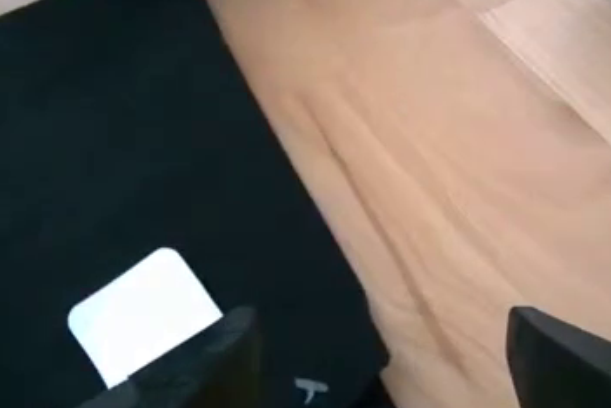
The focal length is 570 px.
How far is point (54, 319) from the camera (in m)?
0.17
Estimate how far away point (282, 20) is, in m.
0.23
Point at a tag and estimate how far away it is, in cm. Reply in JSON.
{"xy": [143, 314], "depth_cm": 16.5}
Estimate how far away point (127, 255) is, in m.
0.18
